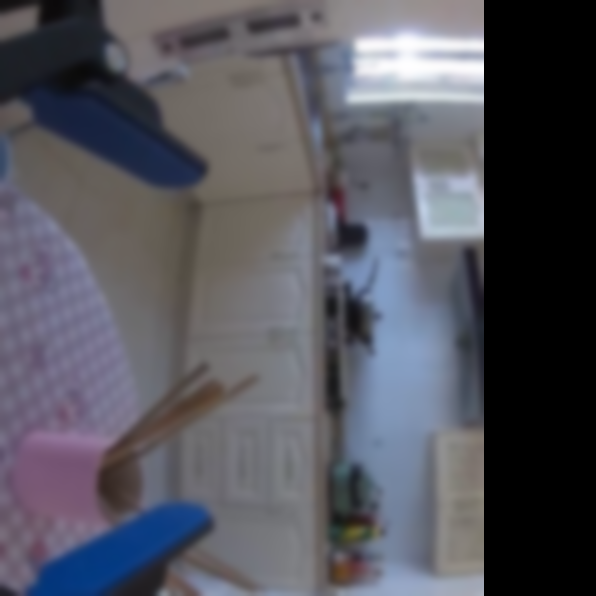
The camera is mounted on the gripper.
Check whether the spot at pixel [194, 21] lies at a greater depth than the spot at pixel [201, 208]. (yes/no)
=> no
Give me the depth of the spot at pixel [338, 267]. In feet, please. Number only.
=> 7.5
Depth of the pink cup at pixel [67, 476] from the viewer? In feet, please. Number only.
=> 1.0
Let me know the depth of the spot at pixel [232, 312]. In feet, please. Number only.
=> 7.1
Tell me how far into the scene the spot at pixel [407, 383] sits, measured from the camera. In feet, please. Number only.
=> 7.4
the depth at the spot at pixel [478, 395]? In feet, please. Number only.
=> 5.8
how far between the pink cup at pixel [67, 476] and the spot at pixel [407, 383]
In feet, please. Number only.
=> 7.4
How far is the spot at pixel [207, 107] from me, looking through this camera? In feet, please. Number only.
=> 5.7
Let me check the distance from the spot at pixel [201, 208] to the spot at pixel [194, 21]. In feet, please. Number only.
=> 7.3
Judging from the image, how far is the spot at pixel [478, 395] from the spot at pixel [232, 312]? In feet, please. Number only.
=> 4.2
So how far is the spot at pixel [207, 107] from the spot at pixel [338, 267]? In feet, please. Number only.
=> 3.6
